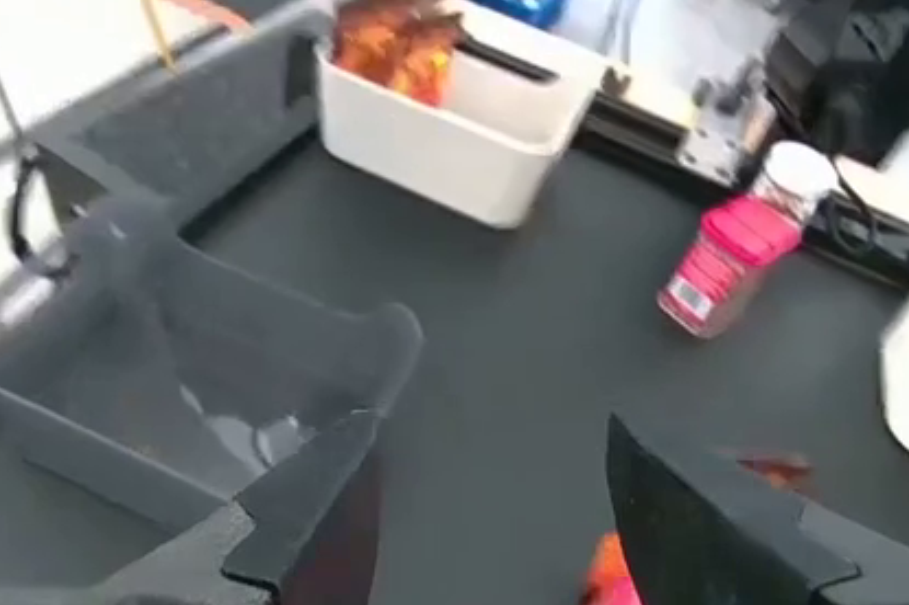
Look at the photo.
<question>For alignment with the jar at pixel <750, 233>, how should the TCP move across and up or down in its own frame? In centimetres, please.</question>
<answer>20.7 centimetres to the right, 4.6 centimetres down</answer>
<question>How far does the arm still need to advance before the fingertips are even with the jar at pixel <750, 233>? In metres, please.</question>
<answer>0.375 metres</answer>
